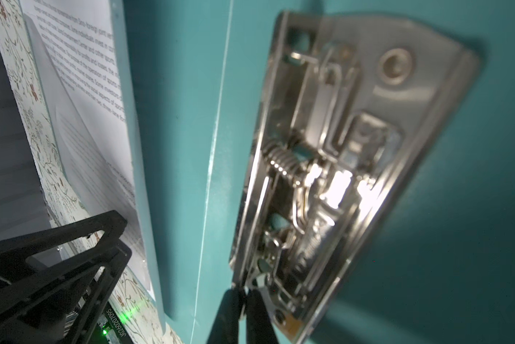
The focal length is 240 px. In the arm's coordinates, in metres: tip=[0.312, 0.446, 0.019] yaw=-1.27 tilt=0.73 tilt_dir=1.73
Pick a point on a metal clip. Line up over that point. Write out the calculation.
Metal clip: at (342, 162)
Where the gripper would land: (254, 288)
Gap right in the image ≈ 0.029 m
Gap up in the image ≈ 0.061 m
Image right, in the arm's axes = (cos(yaw), sin(yaw)) = (cos(-1.27), sin(-1.27)) = (0.296, -0.955)
Image up, in the arm's axes = (-sin(yaw), cos(yaw)) = (0.955, 0.296)
Move = gap right · image right + gap up · image up = 0.029 · (0.296, -0.955) + 0.061 · (0.955, 0.296) = (0.067, -0.010) m
Goal = tip + move = (0.312, 0.446) + (0.067, -0.010) = (0.379, 0.436) m
Distance to move = √(0.067² + (-0.010)²) = 0.068 m
Lined up to begin with (within 0.02 m)? 0.068 ≥ 0.02, so no
